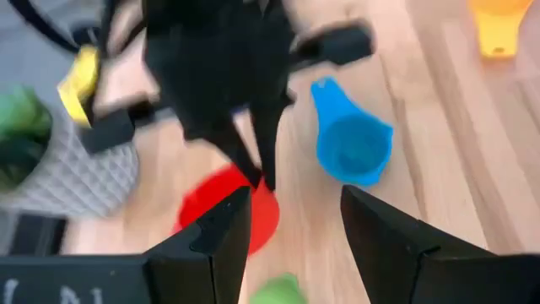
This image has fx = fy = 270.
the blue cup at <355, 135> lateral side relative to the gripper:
right
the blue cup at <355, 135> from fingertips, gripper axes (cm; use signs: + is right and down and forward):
[8, 3, 19]
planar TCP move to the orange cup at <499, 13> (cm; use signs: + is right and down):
[25, -10]
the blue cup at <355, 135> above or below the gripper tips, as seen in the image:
above
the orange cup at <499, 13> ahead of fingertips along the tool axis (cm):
25
